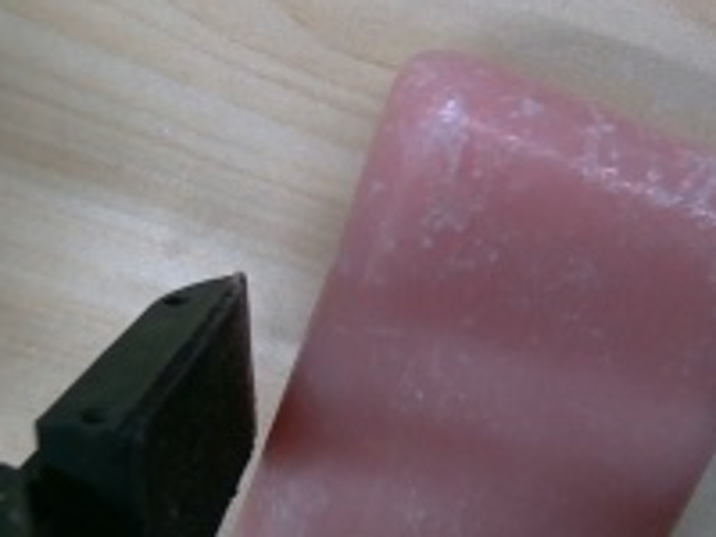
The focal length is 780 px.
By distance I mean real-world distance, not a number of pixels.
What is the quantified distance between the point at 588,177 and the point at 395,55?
4.9 centimetres

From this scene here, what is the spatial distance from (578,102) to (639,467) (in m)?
0.038

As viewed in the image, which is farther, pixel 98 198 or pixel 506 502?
pixel 98 198

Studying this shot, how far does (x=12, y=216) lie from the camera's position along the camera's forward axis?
0.420ft

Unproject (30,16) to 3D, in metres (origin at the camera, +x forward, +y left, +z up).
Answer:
(0.121, 0.048, 0.037)

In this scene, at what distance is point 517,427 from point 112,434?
0.127 ft

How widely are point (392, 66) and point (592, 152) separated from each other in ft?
0.158

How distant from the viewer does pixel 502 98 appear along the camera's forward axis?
0.074 m

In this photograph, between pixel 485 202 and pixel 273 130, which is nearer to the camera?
pixel 485 202

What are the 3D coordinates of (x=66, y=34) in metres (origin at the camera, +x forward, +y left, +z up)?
(0.120, 0.043, 0.035)

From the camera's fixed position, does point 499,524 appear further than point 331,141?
No

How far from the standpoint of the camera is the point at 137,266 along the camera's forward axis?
12.6 cm

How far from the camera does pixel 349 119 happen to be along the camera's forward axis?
11.6 centimetres

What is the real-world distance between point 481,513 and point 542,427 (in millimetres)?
12

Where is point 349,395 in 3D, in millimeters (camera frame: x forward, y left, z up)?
(80, 1, -13)

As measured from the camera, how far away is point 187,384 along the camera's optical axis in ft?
0.253

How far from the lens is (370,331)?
0.078 m

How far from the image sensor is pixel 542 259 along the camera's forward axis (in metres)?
0.074

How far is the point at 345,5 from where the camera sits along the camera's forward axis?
0.112 m

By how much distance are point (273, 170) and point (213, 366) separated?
0.044 m

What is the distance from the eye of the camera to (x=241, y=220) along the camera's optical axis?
122mm
